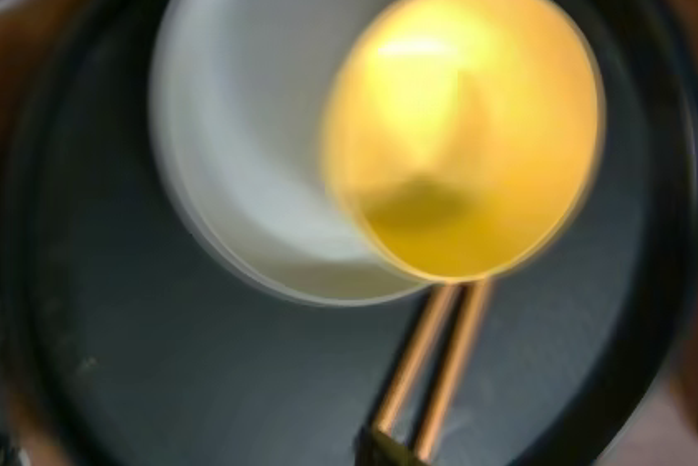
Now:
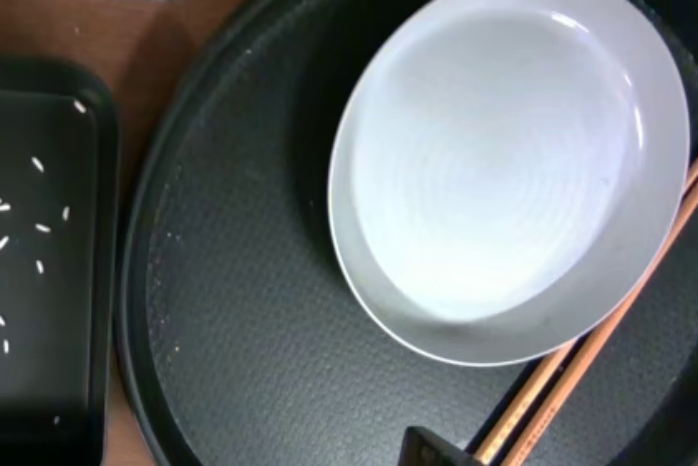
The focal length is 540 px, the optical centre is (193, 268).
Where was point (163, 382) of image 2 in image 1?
[79, 398]
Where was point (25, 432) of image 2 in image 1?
out of view
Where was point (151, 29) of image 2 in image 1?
out of view
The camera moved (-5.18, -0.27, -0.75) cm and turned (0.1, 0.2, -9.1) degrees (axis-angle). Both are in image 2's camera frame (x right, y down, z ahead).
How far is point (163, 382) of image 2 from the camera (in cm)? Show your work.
Same point in image 1: (79, 398)
Lens distortion: small
Corrected for the turn = (79, 398) rotated by (-0.1, -0.2, 9.1) degrees = (58, 379)
Shift in x = 58 - 163 = -105 px
Pixels from centre = 58 - 193 = -135 px
Depth = (focal length · move right - pixels from centre · move ahead) / shift = (540 · (-5.18) - (-135) · (-0.75)) / (-105) = (-2797.2 - 101.25) / (-105) = -2898.45 / (-105) = 27.6 cm
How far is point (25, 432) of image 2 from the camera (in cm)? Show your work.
Same point in image 1: out of view, so can't triangulate
Depth ≈ 27.0 cm
